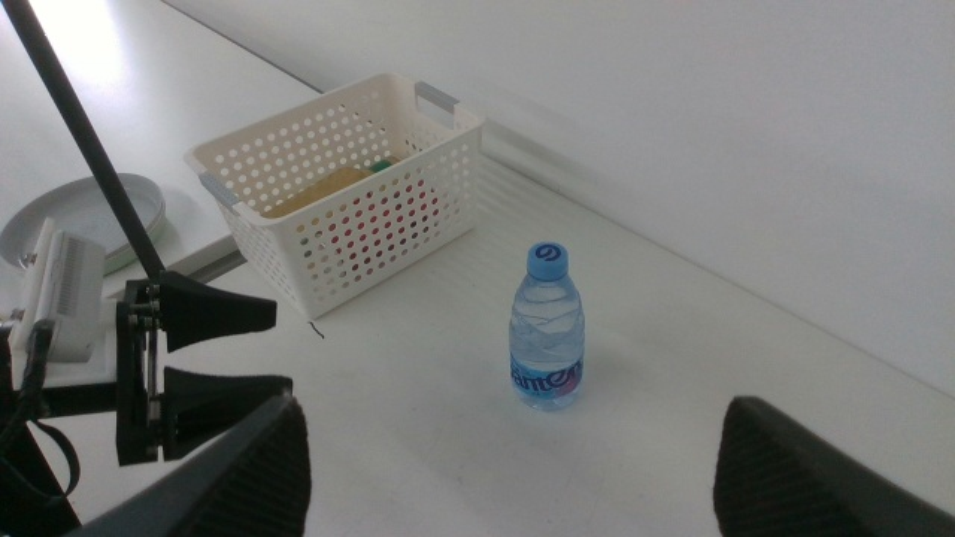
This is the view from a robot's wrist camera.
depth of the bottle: around 52.8 cm
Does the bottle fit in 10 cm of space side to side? yes
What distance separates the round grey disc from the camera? around 79.8 cm
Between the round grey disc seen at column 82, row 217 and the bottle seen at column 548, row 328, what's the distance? around 59.5 cm
